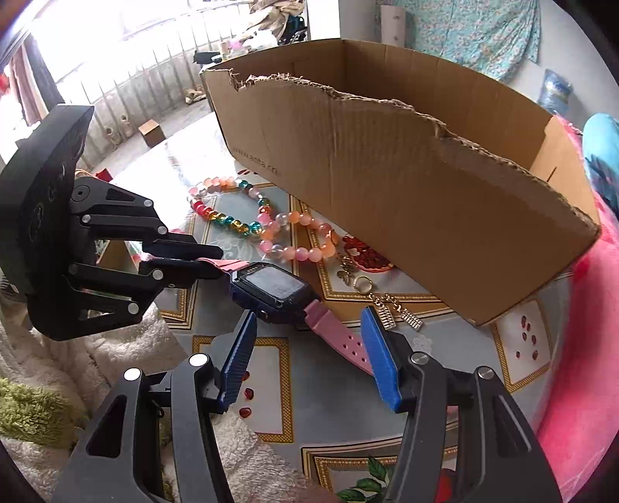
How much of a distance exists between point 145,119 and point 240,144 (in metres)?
2.489

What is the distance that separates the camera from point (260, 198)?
21.4 cm

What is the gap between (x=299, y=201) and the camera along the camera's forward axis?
0.215m

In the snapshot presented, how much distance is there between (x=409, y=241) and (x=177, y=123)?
2142 millimetres

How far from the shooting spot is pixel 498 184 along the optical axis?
0.073 metres

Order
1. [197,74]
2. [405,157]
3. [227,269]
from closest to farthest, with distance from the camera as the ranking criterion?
[405,157], [227,269], [197,74]

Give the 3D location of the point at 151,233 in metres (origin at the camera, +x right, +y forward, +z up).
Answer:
(-0.107, 0.138, 0.015)

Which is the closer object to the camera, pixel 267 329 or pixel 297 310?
pixel 297 310

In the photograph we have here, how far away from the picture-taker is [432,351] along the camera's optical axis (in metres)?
0.136

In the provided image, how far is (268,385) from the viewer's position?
0.135m

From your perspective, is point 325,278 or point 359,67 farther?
point 359,67

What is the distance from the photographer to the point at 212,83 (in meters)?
0.163

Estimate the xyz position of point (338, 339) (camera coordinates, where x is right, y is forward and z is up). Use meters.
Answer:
(0.019, 0.136, -0.050)

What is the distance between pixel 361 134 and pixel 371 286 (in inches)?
4.10

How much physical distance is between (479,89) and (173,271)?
0.362 meters

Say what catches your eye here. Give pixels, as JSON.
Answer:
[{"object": "gold ring", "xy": [363, 285]}]

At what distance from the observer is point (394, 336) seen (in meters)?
0.093

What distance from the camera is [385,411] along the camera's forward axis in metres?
0.119
